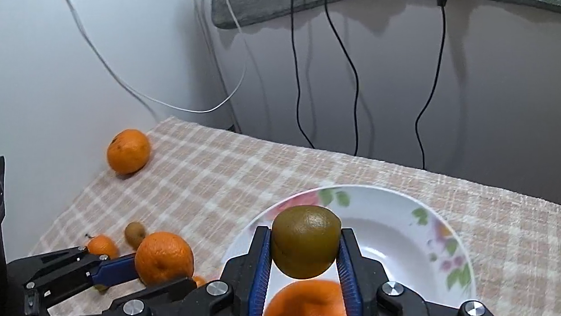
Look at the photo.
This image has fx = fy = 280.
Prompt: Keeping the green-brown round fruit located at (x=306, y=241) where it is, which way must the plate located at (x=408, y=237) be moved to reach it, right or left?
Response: left

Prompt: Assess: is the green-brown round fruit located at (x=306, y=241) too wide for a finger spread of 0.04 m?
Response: No

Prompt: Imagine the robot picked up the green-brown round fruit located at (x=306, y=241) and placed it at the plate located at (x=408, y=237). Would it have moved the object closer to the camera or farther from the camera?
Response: farther

